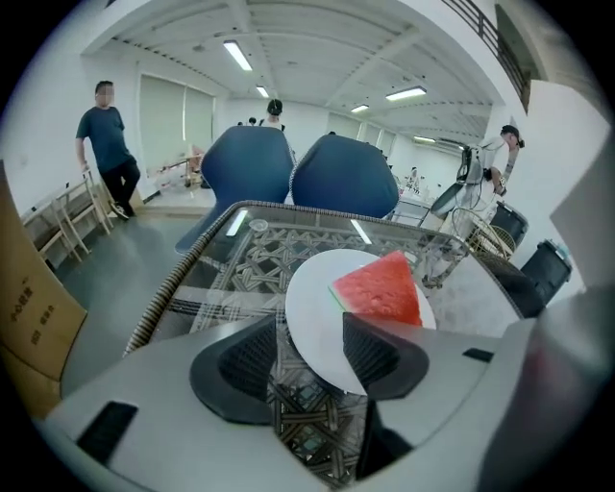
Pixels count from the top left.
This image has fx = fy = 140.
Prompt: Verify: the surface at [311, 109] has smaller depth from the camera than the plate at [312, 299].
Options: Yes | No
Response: No

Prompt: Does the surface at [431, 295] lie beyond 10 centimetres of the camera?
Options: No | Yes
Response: Yes

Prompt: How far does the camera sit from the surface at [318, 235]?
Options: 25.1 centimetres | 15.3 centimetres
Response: 25.1 centimetres

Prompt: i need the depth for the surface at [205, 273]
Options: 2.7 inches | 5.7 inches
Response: 5.7 inches

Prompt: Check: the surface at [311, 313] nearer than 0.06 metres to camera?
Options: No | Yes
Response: No

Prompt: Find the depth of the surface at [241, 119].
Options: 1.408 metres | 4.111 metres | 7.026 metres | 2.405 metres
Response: 4.111 metres

